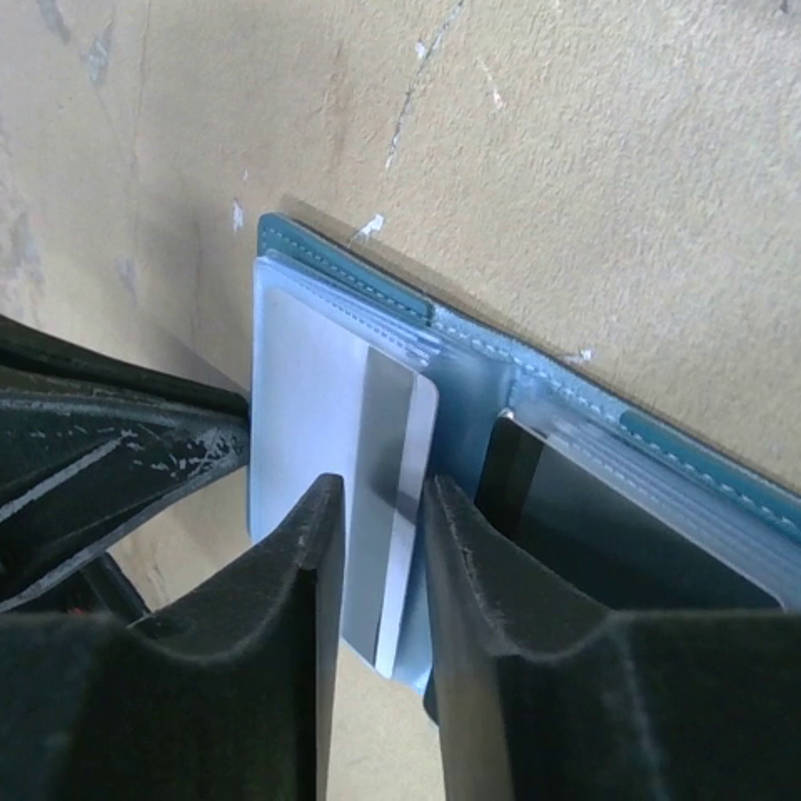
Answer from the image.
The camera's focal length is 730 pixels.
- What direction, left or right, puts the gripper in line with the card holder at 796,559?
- right
